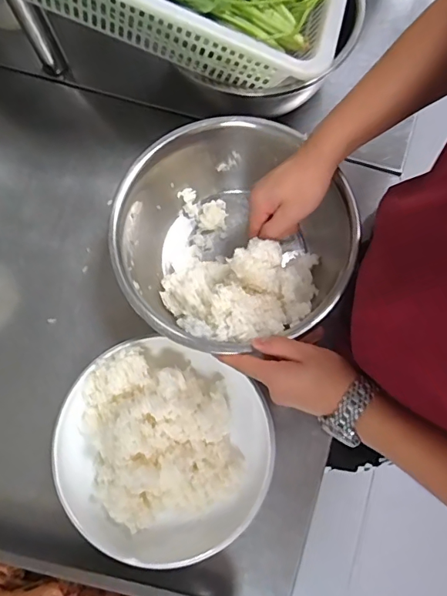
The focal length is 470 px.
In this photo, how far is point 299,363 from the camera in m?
0.448

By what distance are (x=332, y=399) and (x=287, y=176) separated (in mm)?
231

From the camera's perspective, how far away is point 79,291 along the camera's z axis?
62.3 cm

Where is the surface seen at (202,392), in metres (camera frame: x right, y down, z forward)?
(-0.025, 0.110, 0.544)

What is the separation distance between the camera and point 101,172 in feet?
2.174

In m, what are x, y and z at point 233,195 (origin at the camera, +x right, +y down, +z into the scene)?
(0.013, -0.141, 0.644)

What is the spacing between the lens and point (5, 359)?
2.004ft

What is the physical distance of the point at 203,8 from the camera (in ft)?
1.638

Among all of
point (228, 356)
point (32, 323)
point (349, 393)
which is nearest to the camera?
point (349, 393)

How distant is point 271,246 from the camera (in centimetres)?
49.0

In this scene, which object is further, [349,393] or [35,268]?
[35,268]

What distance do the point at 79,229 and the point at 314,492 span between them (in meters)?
0.459

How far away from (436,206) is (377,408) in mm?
183

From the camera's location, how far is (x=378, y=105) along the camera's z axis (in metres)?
0.459

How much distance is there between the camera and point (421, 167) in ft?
2.161

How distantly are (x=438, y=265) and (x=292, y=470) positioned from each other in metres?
0.332

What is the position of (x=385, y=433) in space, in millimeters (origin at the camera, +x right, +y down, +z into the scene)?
(143, 120, 412)

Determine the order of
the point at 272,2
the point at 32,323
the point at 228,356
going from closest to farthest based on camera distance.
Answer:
the point at 228,356, the point at 272,2, the point at 32,323

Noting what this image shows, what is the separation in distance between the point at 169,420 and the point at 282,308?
0.587 ft

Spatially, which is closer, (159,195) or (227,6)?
(227,6)

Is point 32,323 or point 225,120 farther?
point 32,323

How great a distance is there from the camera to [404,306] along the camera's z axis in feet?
1.202

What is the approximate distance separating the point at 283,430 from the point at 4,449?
0.344 metres
